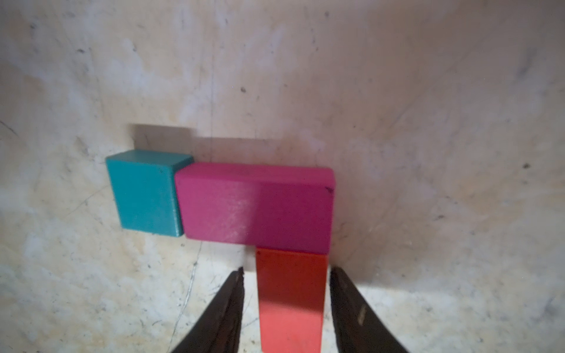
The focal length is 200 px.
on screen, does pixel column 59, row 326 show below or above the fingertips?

Below.

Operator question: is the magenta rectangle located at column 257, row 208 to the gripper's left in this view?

Yes.

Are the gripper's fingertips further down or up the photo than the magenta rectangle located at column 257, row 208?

Down.

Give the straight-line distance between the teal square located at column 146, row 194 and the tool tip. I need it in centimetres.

7.2 cm.

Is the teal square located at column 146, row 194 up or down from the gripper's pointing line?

Up.

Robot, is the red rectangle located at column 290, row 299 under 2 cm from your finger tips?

Yes.

